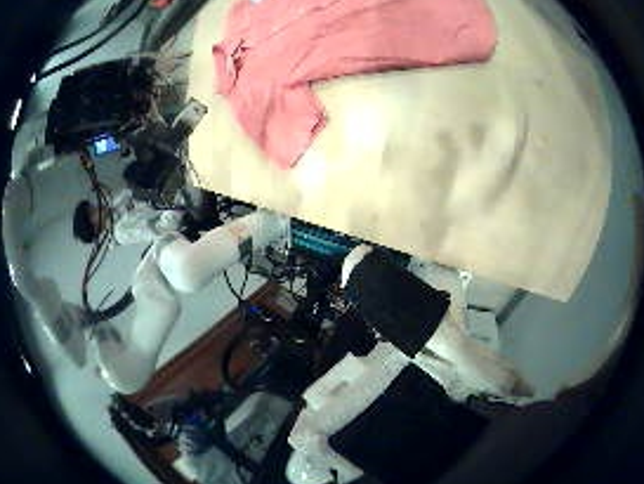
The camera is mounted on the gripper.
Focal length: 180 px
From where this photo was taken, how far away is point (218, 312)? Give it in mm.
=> About 1473 millimeters.
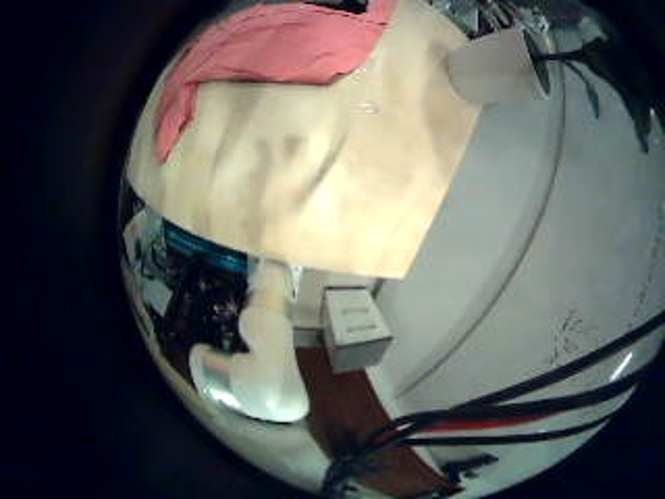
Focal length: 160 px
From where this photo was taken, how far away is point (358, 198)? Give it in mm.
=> About 311 millimeters.
